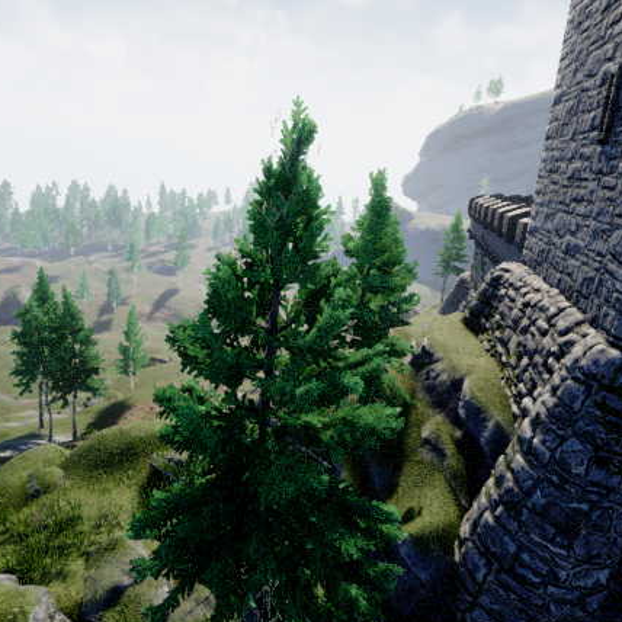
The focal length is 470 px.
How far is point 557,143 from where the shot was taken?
1716 cm

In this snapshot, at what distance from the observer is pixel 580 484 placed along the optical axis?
11.3 m

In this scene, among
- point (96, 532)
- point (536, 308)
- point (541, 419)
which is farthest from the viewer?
point (536, 308)

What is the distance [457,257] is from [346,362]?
6305 cm

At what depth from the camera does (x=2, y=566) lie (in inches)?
507

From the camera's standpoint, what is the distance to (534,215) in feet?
62.9

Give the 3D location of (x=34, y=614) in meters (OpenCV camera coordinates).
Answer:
(-6.15, 6.65, 10.41)

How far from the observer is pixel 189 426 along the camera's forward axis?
7168 millimetres

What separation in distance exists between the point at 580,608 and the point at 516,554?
1.61 m

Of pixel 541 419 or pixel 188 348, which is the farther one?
pixel 541 419

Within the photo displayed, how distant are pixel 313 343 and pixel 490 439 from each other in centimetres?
855

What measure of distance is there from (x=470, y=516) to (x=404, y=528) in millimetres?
1892

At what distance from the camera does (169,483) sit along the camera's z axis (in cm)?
1733

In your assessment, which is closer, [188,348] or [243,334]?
[243,334]

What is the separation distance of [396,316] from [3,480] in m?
25.9

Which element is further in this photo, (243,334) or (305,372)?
(305,372)

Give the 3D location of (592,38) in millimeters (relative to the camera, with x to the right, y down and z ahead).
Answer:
(8858, -8684, 14756)

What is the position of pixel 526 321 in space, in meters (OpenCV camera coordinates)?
(7.06, 0.28, 15.94)

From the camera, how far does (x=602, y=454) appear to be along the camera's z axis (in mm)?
11093

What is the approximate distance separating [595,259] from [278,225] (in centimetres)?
982

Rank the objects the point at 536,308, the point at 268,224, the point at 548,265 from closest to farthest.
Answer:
the point at 268,224 → the point at 536,308 → the point at 548,265

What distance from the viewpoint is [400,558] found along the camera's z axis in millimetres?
13887

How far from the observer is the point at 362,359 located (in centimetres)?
884
